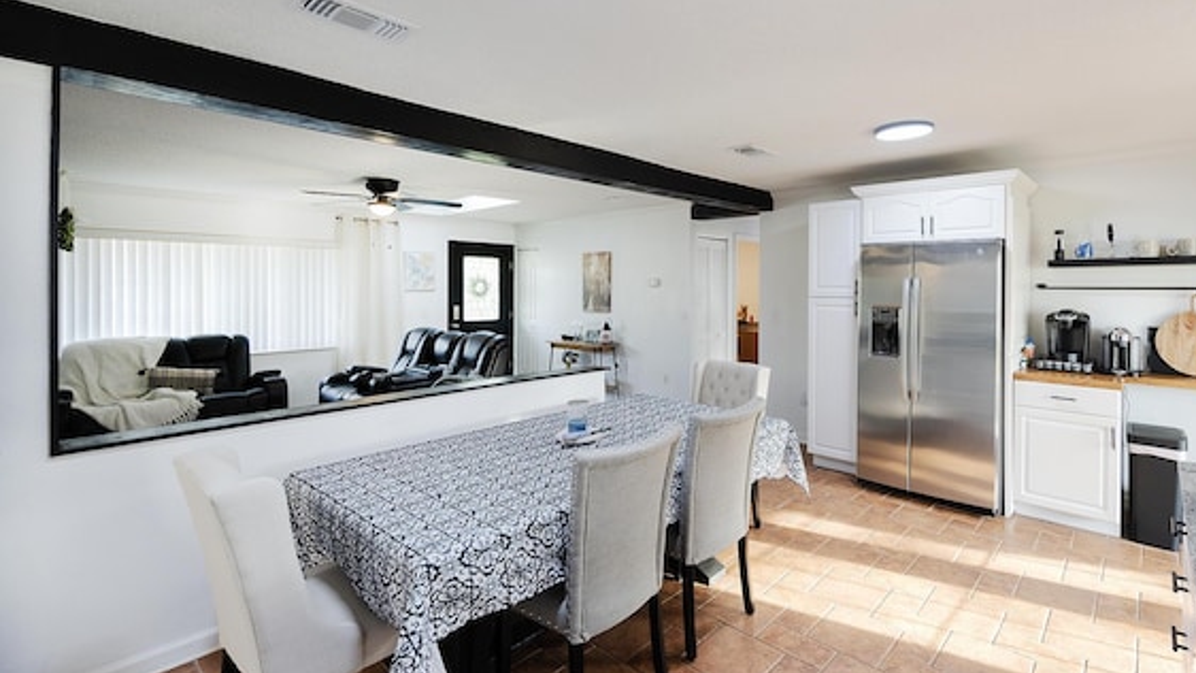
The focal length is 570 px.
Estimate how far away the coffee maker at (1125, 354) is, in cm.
350.2
